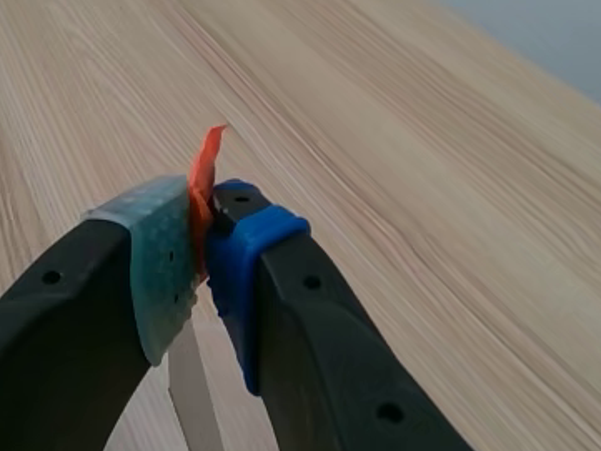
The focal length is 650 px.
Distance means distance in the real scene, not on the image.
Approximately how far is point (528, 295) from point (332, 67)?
0.244m

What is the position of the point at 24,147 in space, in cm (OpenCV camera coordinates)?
(-18.3, -5.2, 41.9)

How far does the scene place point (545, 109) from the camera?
0.489 meters

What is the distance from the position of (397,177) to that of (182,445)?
218 mm

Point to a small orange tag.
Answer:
(210, 175)

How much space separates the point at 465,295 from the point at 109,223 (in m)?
0.284

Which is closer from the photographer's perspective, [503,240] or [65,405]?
[65,405]

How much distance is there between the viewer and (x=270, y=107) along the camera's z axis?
0.467m

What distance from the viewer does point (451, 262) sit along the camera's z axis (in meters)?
0.373

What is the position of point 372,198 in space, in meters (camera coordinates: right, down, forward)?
(0.044, -0.017, 0.405)

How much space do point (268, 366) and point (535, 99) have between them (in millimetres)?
453

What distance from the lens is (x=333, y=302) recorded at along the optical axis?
8.6 cm

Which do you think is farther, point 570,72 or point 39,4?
point 570,72

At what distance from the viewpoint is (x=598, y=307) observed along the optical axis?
1.168ft

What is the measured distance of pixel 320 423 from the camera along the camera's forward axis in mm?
71

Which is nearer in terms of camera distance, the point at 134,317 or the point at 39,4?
the point at 134,317

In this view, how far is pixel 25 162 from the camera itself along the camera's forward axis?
0.408 m

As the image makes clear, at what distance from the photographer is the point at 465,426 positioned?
0.301 m
